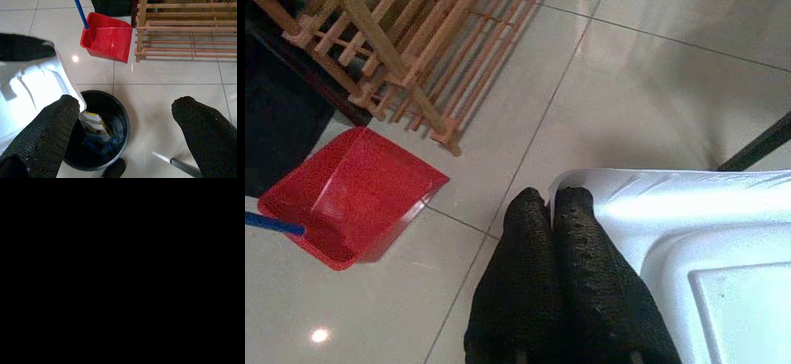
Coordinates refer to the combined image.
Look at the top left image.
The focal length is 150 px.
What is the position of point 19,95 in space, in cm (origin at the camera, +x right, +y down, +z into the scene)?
(-13.5, 1.2, 20.3)

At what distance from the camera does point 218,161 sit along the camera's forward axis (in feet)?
0.210

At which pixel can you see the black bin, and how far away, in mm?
(99, 130), 572 mm

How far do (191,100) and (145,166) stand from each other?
646 mm

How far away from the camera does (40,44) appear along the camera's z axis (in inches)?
7.59

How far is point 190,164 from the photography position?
2.034 ft

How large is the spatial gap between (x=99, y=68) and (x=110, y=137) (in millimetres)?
374

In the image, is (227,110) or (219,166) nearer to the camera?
(219,166)

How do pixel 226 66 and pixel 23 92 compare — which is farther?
pixel 226 66

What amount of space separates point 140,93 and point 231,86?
44.0cm

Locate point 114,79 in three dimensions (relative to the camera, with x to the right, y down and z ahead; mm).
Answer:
(-18, -38, 777)

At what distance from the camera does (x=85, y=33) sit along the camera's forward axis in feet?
2.501

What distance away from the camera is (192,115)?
0.082 m

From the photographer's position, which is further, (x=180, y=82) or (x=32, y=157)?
(x=180, y=82)

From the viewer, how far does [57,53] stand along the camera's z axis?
216 mm

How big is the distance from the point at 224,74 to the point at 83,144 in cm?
74.8

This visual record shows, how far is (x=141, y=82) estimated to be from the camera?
759 mm

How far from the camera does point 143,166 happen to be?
0.638 meters
